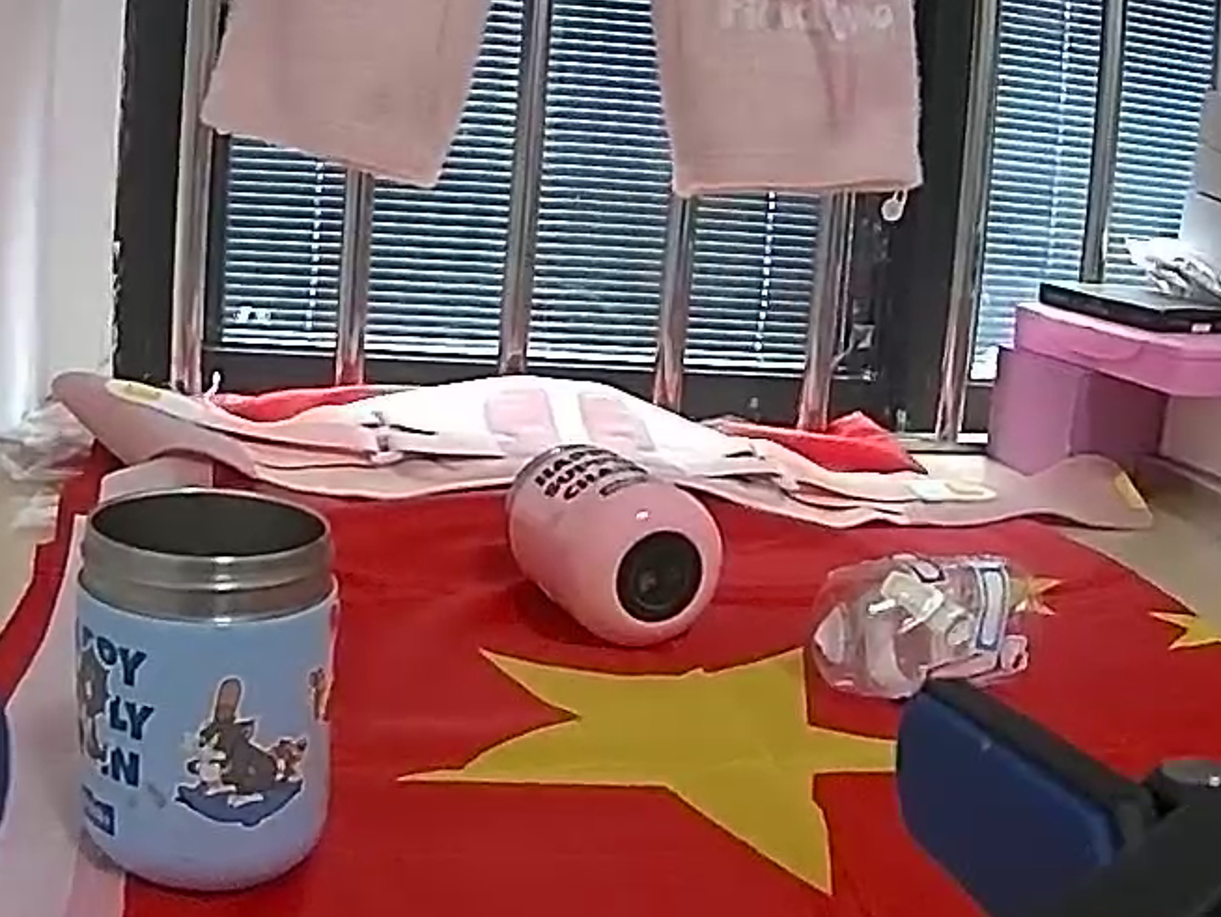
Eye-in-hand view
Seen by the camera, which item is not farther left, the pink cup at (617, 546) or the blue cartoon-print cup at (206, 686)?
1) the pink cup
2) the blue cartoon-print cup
1)
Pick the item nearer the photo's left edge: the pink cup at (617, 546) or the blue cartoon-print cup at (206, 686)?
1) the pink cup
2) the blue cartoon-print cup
2)
